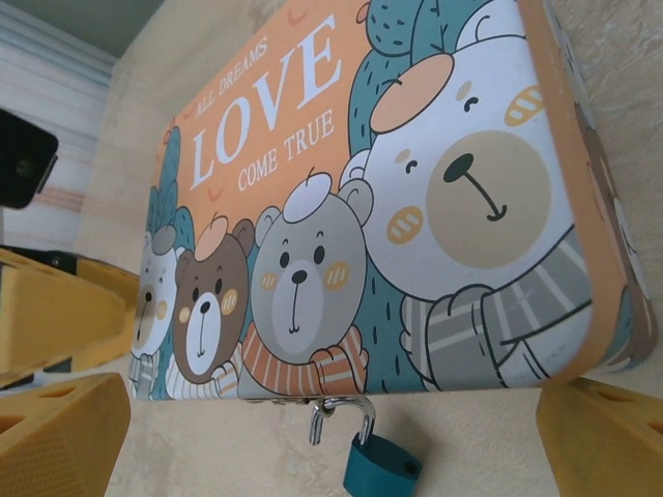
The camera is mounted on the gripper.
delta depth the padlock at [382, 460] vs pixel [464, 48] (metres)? 0.059
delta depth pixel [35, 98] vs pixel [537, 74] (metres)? 0.588
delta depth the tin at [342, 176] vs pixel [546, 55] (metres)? 0.027
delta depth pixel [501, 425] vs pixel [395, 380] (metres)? 0.054
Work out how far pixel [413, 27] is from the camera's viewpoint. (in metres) 0.091
